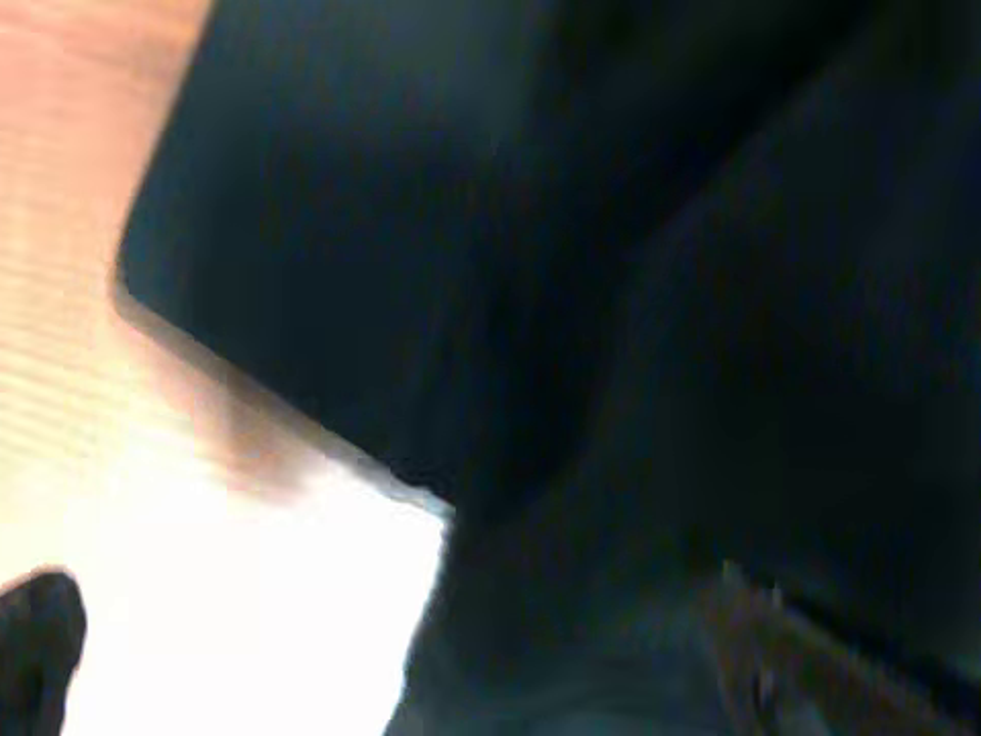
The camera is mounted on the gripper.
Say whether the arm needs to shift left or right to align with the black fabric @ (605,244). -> right
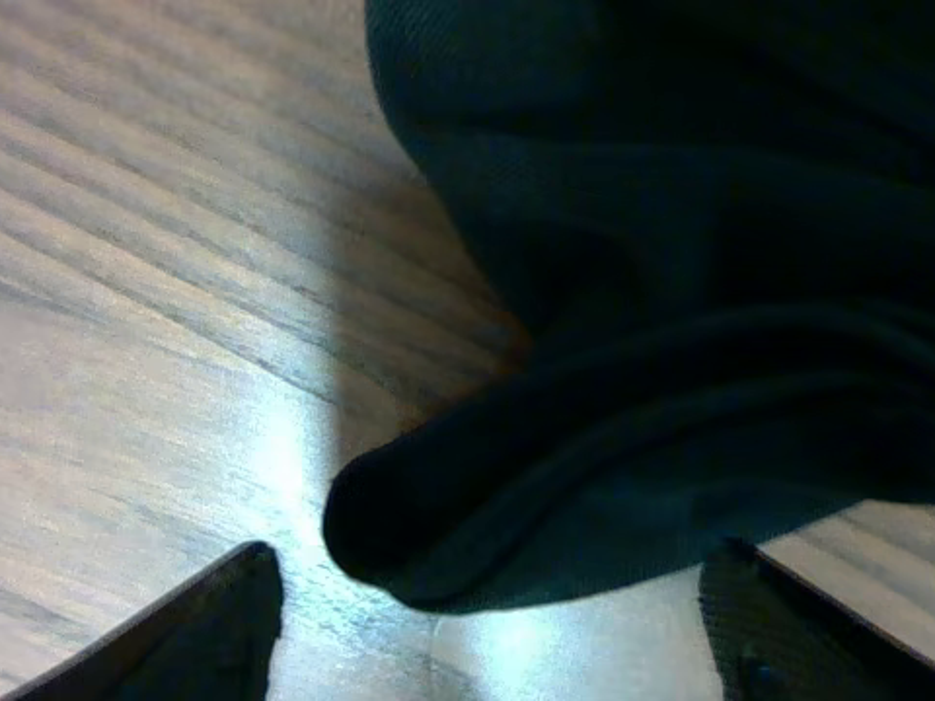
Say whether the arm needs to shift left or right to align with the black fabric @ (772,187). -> right
